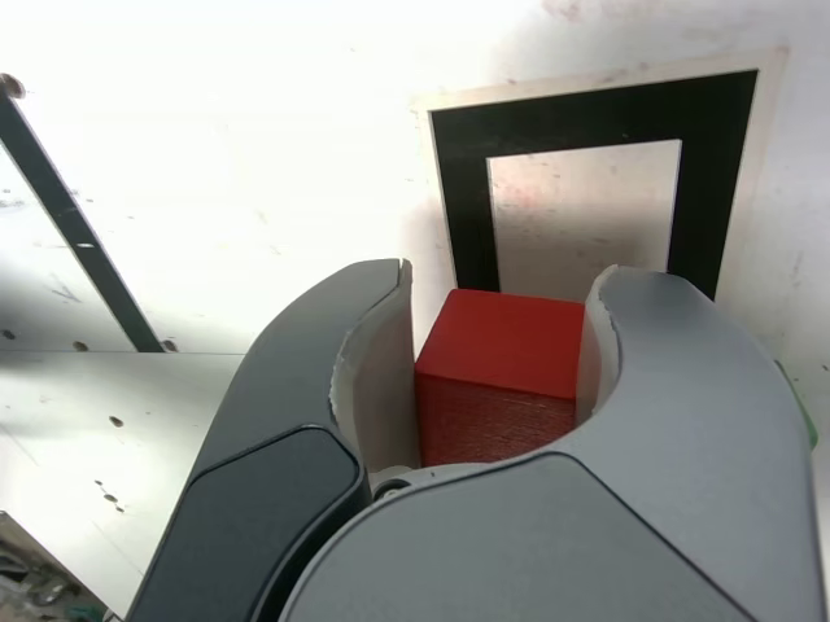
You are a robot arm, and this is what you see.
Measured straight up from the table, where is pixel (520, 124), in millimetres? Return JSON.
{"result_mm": 0}

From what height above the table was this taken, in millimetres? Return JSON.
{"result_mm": 175}

